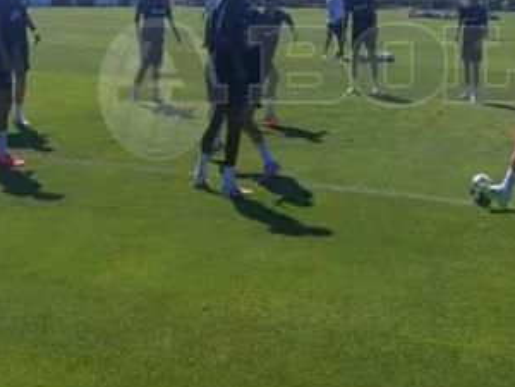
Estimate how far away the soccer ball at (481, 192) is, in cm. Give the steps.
Opposite edges: (481, 173), (480, 206)
Real size ≈ 30.7 cm
Size in the image = √((481 − 480)² + (206 − 173)²) = 33 px
Focal length ≈ 920 px
Distance from the camera = focal length × real size ÷ size in the image = 920 × 30.7 ÷ 33 = 855.9 cm
